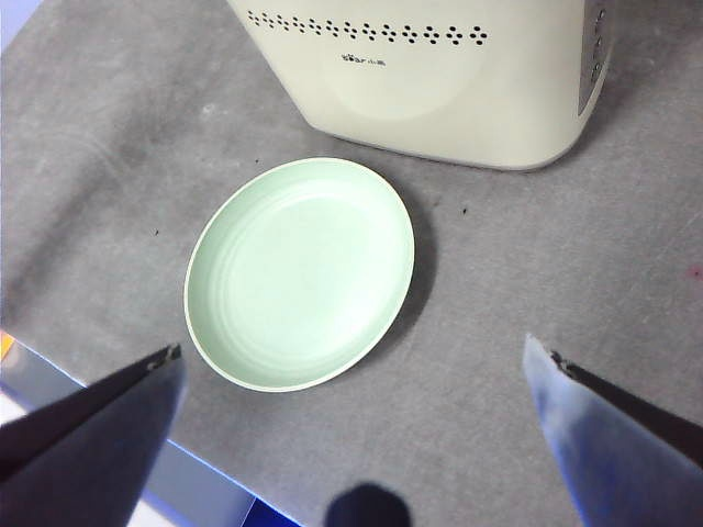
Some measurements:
The straight-line distance between the toaster at <439, 77> and the plate at <299, 273> is 19.2 centimetres.
From the look of it, the toaster at <439, 77> is 30.5 centimetres from the camera.
From the viewpoint of this photo, the plate at <299, 273> is 41.3 centimetres away.
As for the surface at <66, 429> and the surface at <561, 281>, the farther away is the surface at <561, 281>.
The depth at the surface at <142, 367> is 10.9 centimetres.
